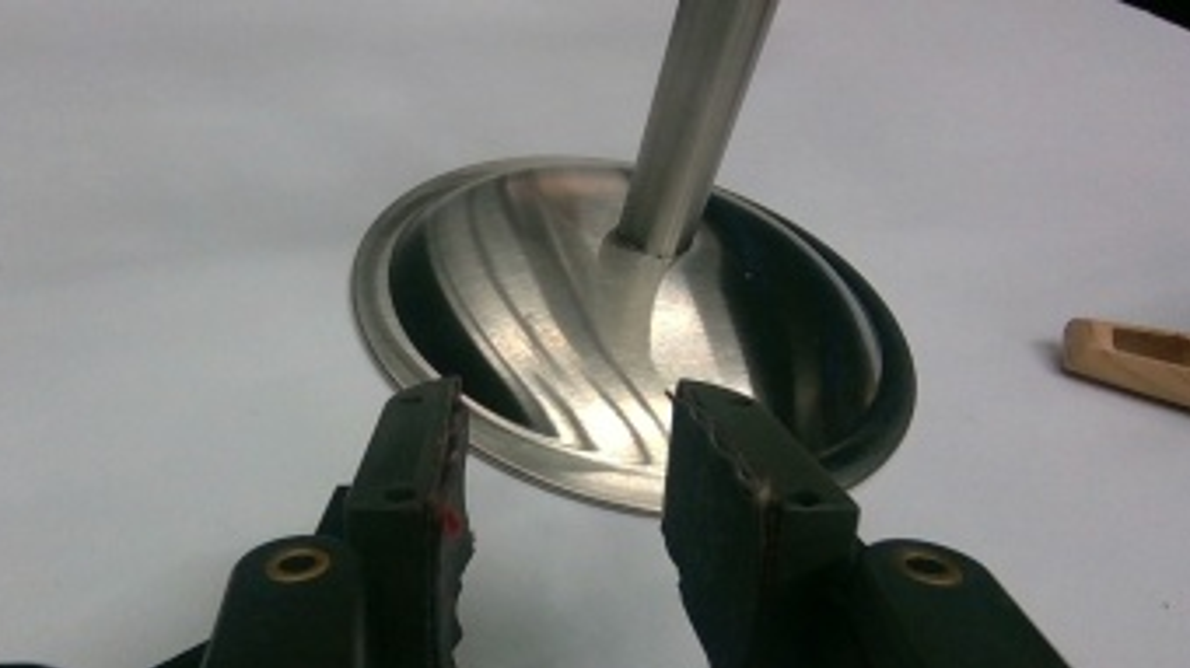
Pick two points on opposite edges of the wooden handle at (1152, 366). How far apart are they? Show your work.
True size ≈ 1.7 cm
Edge pixels: (1148, 394), (1158, 332)
Size in the image = √((1158 - 1148)² + (394 - 332)²) = 63 px
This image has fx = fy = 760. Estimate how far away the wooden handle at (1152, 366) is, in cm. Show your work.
Distance from the camera = focal length × true size / size in the image = 760 × 1.7 / 63 = 20.5 cm
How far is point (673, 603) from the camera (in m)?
0.14
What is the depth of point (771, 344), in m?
0.19
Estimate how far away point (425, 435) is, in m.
0.09
